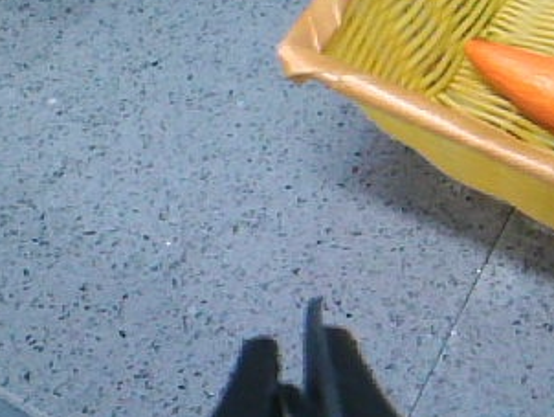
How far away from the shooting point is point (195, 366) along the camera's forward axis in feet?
1.048

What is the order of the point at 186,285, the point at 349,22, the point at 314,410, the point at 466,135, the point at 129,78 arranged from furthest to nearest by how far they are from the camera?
the point at 129,78 → the point at 186,285 → the point at 349,22 → the point at 466,135 → the point at 314,410

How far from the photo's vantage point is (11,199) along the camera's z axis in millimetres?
359

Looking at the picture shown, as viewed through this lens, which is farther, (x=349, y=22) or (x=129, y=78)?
(x=129, y=78)

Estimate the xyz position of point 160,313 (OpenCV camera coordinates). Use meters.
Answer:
(-0.042, 0.038, 0.330)

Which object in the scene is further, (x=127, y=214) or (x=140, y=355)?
(x=127, y=214)

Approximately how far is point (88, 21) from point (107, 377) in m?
0.172

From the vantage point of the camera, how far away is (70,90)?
15.28 inches

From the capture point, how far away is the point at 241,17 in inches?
16.06

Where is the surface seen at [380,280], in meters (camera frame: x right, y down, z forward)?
(0.038, 0.026, 0.335)

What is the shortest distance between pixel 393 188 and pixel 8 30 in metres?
0.191

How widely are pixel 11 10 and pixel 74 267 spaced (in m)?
0.142

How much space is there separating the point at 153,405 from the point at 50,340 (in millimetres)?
45

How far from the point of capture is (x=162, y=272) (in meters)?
0.339

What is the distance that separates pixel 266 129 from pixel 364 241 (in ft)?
0.216

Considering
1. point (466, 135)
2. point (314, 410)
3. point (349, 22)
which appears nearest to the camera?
point (314, 410)

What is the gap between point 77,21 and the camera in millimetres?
410

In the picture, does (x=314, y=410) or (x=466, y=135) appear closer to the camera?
(x=314, y=410)

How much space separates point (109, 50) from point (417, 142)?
0.163 m

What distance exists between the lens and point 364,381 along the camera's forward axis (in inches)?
3.95

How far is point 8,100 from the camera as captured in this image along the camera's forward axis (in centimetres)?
38.6

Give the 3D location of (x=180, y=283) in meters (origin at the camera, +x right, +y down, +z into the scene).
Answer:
(-0.036, 0.028, 0.337)

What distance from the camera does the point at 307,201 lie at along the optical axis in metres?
0.354
